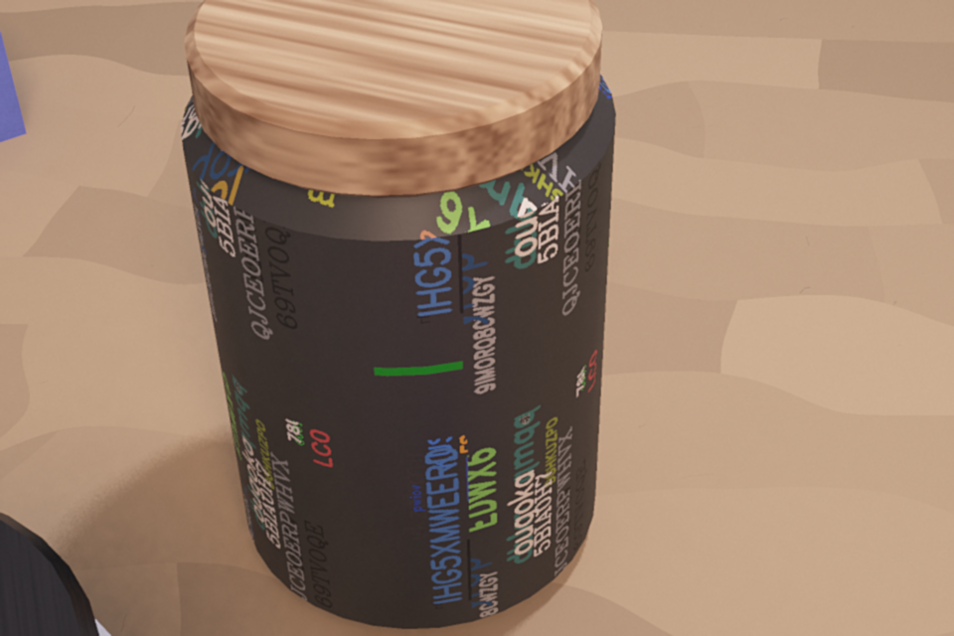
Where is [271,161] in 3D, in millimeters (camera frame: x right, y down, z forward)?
(-34, -26, 243)

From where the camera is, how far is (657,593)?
322mm

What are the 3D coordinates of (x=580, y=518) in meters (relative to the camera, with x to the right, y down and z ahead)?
(0.023, 0.044, 0.319)

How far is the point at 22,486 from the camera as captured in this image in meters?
0.351

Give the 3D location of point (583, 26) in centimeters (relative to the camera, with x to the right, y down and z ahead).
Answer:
(1.9, -5.1, 25.7)

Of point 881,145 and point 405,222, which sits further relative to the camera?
point 881,145

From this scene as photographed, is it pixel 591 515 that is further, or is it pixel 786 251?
pixel 786 251

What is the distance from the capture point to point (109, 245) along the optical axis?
42.4 centimetres

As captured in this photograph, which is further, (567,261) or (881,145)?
(881,145)

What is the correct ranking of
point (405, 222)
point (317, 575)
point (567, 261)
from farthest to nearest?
point (317, 575) → point (567, 261) → point (405, 222)

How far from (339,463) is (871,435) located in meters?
0.147

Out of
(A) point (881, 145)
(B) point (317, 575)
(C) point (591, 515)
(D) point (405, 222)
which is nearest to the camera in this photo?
(D) point (405, 222)

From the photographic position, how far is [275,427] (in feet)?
0.928

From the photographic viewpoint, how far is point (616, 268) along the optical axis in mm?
412

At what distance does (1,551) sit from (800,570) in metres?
0.199

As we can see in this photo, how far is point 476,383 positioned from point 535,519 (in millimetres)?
46

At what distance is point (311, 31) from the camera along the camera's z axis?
25.7cm

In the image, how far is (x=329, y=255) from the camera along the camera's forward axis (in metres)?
0.246

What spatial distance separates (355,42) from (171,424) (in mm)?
146

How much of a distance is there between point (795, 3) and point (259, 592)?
0.317 m

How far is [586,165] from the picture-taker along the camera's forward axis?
257mm

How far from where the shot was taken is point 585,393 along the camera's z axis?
0.294 m

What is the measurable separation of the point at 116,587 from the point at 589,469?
10.9 cm
